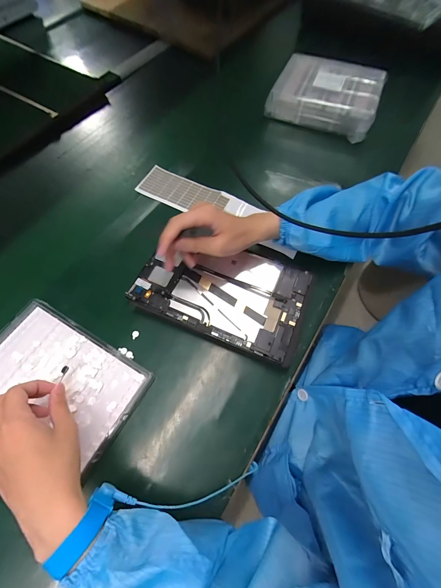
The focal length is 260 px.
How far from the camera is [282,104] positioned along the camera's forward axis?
0.561m

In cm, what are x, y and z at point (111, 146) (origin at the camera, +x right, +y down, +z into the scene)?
(-23.1, -31.2, 55.5)

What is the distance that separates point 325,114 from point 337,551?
0.697 metres

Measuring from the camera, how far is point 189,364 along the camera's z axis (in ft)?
1.195

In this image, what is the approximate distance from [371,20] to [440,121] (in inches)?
13.97

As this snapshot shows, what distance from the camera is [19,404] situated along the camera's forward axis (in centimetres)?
25.9

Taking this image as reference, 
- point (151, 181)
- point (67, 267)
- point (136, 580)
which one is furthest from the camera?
point (151, 181)

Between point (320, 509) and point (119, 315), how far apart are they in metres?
0.353

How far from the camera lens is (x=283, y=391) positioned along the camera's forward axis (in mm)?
352

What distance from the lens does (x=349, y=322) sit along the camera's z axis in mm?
1199

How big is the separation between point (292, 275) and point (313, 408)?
22.9cm

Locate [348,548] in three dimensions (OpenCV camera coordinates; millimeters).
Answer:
(118, 234, 241)

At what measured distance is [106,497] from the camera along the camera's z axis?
250 mm

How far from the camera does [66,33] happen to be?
76.5 centimetres

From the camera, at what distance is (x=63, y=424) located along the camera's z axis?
0.268 meters

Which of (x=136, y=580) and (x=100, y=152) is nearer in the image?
(x=136, y=580)

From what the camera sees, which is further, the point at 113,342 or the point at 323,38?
the point at 323,38

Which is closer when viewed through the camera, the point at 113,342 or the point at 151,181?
the point at 113,342

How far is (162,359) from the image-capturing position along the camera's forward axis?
36.8cm

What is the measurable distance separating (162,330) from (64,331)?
135 mm

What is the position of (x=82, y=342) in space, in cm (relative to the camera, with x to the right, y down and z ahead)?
(-19.2, 6.7, 36.4)

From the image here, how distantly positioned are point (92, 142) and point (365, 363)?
2.163ft

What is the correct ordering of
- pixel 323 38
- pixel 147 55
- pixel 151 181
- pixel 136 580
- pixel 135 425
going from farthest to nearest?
pixel 147 55
pixel 323 38
pixel 151 181
pixel 135 425
pixel 136 580
